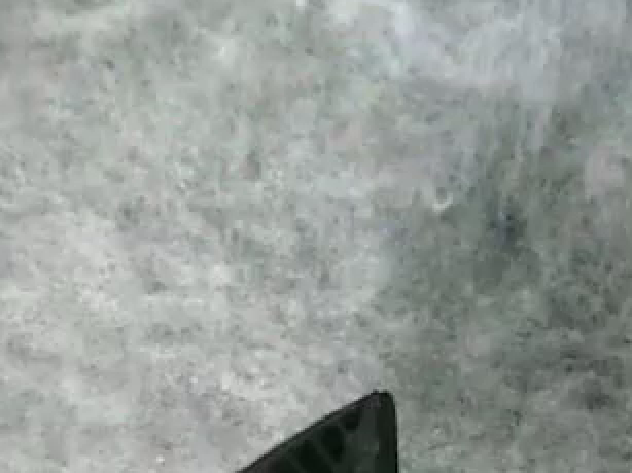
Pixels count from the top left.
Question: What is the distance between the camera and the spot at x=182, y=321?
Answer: That's 5 inches.

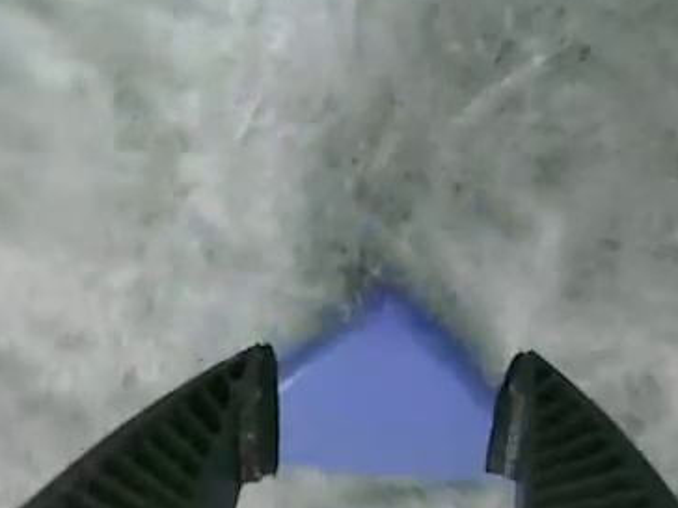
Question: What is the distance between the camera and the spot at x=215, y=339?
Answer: That's 6 inches.

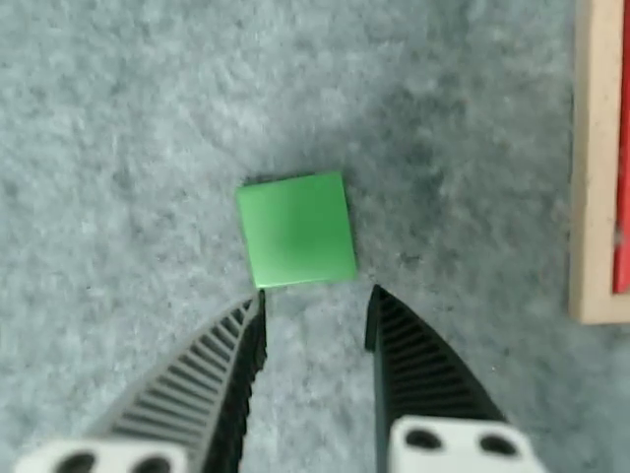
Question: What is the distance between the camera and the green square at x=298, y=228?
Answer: That's 6 inches.

